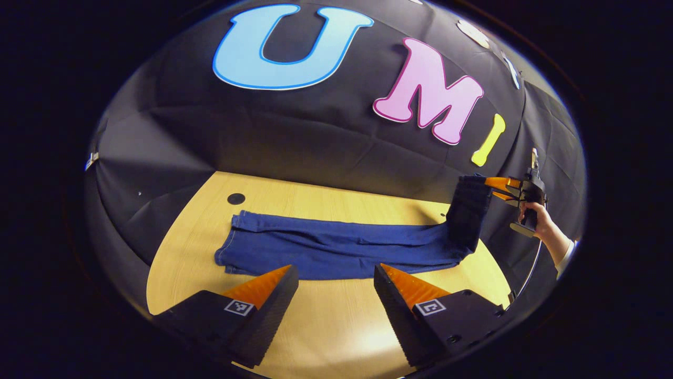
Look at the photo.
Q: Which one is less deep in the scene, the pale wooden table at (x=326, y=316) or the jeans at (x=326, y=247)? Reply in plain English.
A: Of the pale wooden table at (x=326, y=316) and the jeans at (x=326, y=247), nearest the camera position is the pale wooden table.
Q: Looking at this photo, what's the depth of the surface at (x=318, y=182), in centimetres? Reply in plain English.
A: The surface at (x=318, y=182) sits 56.5cm from the camera.
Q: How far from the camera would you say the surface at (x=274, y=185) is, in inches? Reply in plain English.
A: From where the picture was taken, the surface at (x=274, y=185) is about 21.1in away.
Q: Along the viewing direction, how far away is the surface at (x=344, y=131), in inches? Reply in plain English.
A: The camera sees the surface at (x=344, y=131) at a depth of 15.4in.
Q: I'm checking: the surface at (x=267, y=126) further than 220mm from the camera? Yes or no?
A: yes
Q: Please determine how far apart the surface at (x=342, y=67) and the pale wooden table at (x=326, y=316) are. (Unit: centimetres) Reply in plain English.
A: In the real scene, the surface at (x=342, y=67) and the pale wooden table at (x=326, y=316) are separated by 54.8cm, point to point.
